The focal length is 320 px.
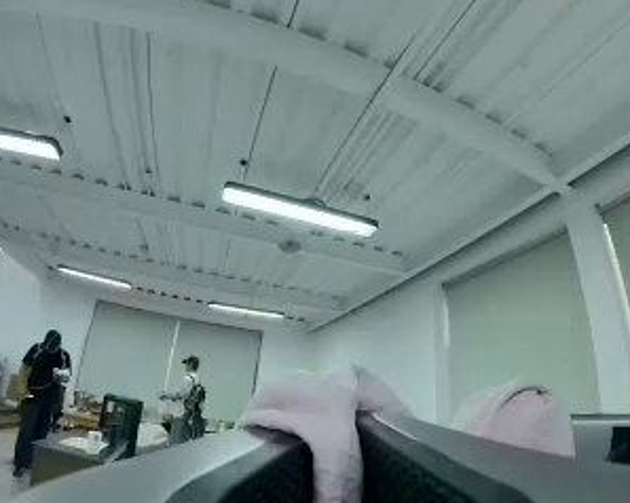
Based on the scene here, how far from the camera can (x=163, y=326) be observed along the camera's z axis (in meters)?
5.35

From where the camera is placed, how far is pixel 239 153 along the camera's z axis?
2354mm

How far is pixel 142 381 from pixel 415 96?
5.86 metres

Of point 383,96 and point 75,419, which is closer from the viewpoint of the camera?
point 383,96

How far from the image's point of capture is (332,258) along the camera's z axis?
10.986 feet

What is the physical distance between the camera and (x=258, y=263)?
4178mm

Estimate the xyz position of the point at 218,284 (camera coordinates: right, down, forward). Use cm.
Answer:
(-142.4, 48.3, 464.4)

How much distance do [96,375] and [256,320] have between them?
301.7 centimetres

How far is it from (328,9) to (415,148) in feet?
3.62

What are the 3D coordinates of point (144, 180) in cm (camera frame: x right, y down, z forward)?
(-157.2, -65.0, 275.6)

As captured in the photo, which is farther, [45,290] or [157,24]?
[45,290]

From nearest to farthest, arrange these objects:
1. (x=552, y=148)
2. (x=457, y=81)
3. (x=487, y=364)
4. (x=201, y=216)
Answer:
1. (x=457, y=81)
2. (x=552, y=148)
3. (x=487, y=364)
4. (x=201, y=216)

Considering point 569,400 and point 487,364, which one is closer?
point 569,400

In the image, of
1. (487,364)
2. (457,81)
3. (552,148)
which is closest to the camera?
(457,81)

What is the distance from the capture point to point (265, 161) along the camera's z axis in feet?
7.93

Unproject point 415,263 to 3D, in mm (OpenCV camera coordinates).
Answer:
(1109, 130, 3421)

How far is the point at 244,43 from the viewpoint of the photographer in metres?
1.35

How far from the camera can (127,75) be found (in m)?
1.74

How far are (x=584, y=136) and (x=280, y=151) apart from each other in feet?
7.11

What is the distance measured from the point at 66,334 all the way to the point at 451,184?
5.95 metres

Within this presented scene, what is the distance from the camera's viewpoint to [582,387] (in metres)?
1.69

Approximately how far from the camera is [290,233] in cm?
326.1

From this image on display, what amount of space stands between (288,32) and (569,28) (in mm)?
1441
